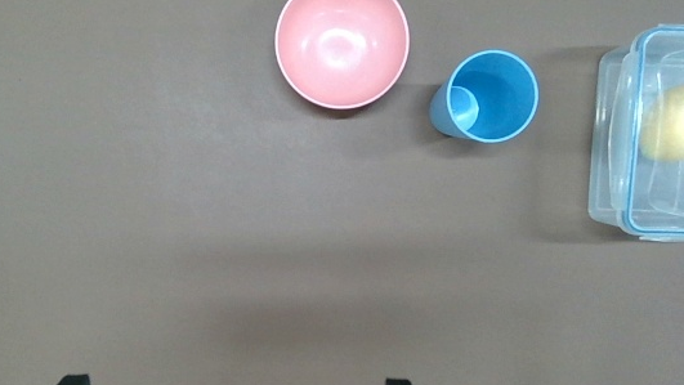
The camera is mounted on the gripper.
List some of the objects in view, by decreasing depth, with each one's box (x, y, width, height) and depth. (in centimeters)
1. blue cup: [430, 50, 108, 93], 52.2 cm
2. clear plastic container: [589, 26, 95, 215], 50.7 cm

